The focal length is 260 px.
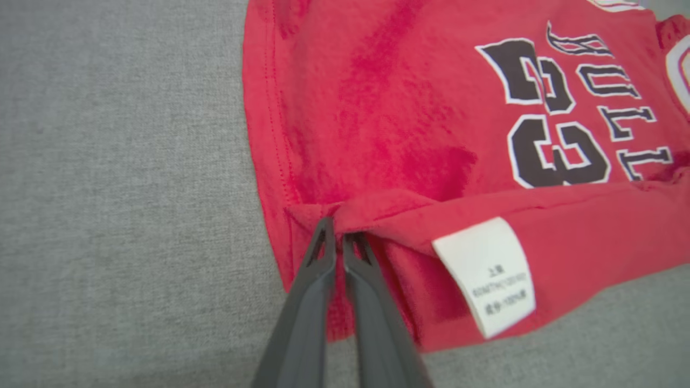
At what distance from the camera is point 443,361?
112mm

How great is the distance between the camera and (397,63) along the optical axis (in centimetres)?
14.3

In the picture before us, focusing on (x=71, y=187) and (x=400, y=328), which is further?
(x=71, y=187)

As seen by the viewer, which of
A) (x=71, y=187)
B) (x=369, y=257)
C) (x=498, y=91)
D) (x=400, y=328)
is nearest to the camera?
(x=400, y=328)

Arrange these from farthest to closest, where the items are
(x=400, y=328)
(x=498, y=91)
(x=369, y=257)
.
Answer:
(x=498, y=91) > (x=369, y=257) > (x=400, y=328)

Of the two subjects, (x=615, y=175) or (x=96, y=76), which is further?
(x=615, y=175)

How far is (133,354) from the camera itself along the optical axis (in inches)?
3.64

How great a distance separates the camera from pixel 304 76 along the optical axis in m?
0.13

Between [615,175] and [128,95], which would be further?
[615,175]

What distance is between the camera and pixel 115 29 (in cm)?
13.6

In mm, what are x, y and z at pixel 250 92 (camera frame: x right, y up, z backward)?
(-48, 58, -132)

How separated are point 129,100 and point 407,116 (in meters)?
0.14

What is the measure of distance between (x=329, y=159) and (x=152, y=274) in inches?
3.39

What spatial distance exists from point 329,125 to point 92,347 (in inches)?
5.08

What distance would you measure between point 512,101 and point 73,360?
8.91 inches

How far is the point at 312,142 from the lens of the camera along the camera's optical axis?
12.4cm

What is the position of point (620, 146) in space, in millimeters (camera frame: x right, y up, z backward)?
(177, 39, -161)

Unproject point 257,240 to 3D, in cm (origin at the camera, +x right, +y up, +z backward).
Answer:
(-3.7, -1.5, -11.1)

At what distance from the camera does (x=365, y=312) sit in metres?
0.07

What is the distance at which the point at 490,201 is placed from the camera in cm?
10.0

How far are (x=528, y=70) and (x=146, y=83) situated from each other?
0.679 feet

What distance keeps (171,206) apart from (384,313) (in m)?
0.10

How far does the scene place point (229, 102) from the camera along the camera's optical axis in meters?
0.13
